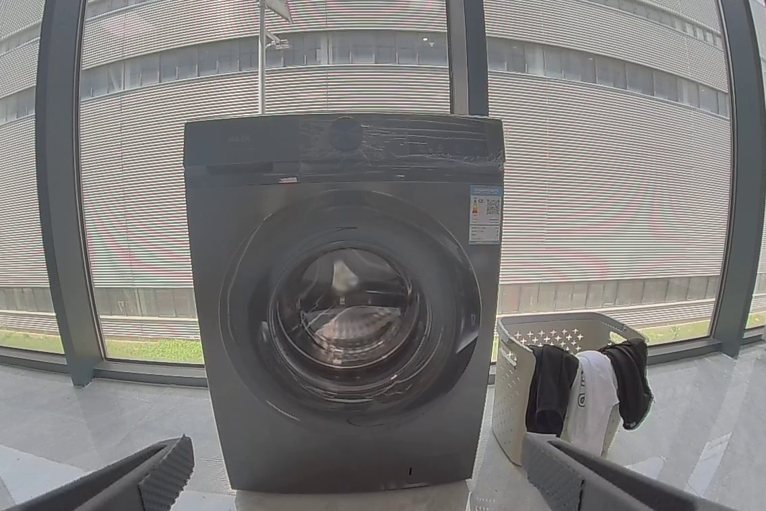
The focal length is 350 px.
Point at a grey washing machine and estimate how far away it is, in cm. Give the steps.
Pixel: (344, 239)
Edges: (197, 302), (495, 302)
Apparent span = 495 - 197 = 298 px
Physical span ≈ 58.5 cm
Distance from the camera = focal length × physical span / apparent span = 350 × 58.5 / 298 = 68.7 cm
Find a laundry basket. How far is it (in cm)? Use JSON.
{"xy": [573, 332], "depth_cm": 96.1}
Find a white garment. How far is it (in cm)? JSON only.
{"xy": [595, 397], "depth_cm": 67.7}
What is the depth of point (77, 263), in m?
1.183
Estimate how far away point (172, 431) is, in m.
0.973
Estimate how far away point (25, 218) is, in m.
1.179
